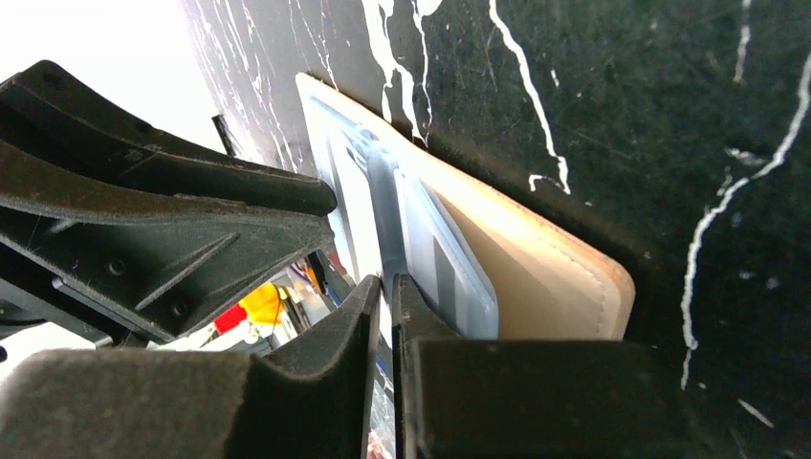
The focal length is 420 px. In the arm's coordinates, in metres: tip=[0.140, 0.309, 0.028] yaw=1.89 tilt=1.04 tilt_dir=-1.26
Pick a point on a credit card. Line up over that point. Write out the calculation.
Credit card: at (383, 215)
Going straight down, the gripper lands at: (389, 280)
Error right in the picture ≈ -0.012 m
Error up in the picture ≈ 0.021 m
Picture right, in the arm's axes = (cos(yaw), sin(yaw)) = (cos(1.89), sin(1.89)) = (-0.314, 0.949)
Picture up, in the arm's axes = (-sin(yaw), cos(yaw)) = (-0.949, -0.314)
Move = error right × picture right + error up × picture up = -0.012 × (-0.314, 0.949) + 0.021 × (-0.949, -0.314) = (-0.016, -0.018) m
Goal = tip + move = (0.140, 0.309) + (-0.016, -0.018) = (0.124, 0.291) m
Length of the move = √((-0.016)² + (-0.018)²) = 0.024 m
Already lined up (within 0.02 m)? 0.024 ≥ 0.02, so no
